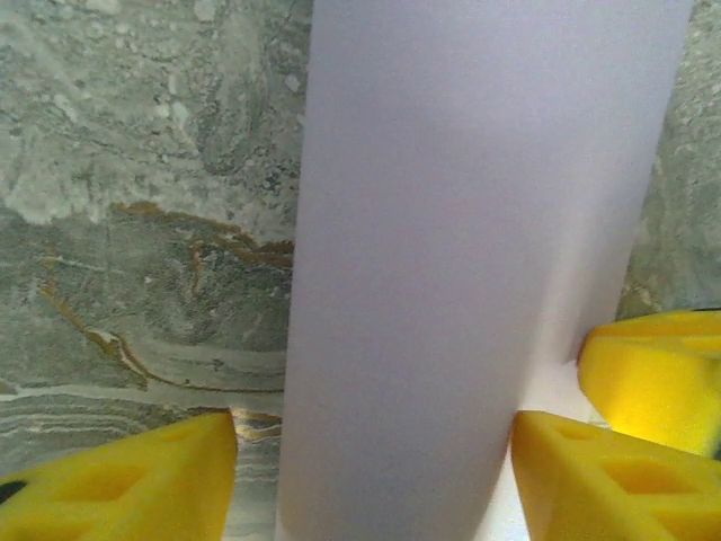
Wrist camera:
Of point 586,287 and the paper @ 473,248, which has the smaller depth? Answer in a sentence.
In this photo, of point 586,287 and the paper @ 473,248, the one closer to the camera is the paper @ 473,248.

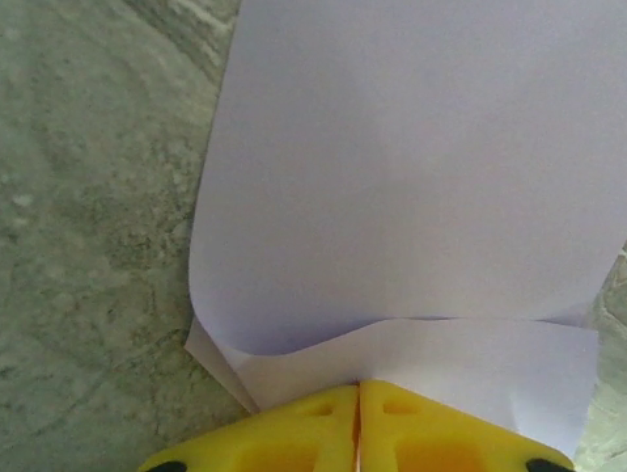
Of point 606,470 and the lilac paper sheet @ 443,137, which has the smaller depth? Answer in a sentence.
In this photo, of point 606,470 and the lilac paper sheet @ 443,137, the one closer to the camera is the lilac paper sheet @ 443,137.

